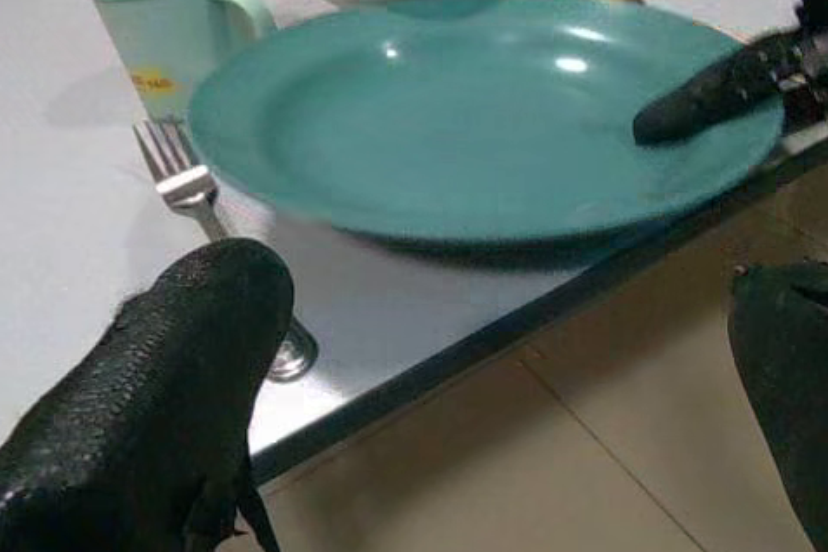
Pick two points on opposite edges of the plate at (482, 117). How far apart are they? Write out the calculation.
Actual size ≈ 23.3 cm
Endpoints: (190, 117), (782, 117)
Size in pixels = 782 − 190 = 592 px
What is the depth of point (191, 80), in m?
0.36
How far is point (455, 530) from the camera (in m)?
0.84
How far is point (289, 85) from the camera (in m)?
0.35
